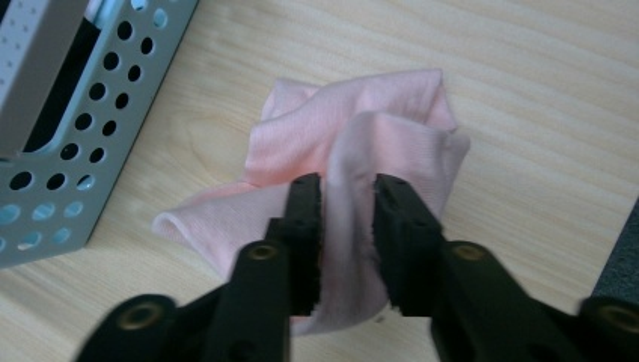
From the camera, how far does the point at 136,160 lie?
0.601ft

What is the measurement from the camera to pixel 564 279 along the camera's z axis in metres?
0.149

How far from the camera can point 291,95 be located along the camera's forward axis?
0.543 feet

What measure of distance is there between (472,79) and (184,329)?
6.30 inches

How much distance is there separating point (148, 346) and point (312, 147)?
0.114m

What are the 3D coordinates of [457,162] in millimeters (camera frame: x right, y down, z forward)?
(65, -9, 153)

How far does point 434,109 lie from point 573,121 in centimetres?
6.4

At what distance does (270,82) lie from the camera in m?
0.174

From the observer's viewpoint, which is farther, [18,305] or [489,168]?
[18,305]

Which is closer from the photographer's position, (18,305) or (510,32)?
(510,32)

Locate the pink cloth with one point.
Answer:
(362, 127)

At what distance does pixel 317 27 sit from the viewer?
0.563ft

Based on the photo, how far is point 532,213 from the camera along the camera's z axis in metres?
0.152

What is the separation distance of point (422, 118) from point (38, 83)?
147 millimetres

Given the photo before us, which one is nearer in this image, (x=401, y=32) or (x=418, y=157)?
(x=418, y=157)

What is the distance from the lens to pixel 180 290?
17.6cm

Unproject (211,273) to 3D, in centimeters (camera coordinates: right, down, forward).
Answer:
(-5.7, 5.0, 17.4)

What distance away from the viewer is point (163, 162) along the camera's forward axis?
18.1 centimetres
